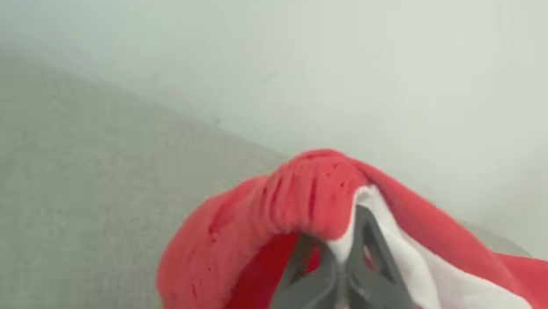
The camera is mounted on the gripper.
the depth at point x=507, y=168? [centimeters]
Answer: 73.4 cm
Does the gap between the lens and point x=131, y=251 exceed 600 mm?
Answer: no
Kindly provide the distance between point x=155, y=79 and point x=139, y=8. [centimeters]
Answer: 8.3 cm
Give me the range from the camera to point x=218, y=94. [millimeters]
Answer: 568 mm
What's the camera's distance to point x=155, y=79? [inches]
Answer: 21.5 in
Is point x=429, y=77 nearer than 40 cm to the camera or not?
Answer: no
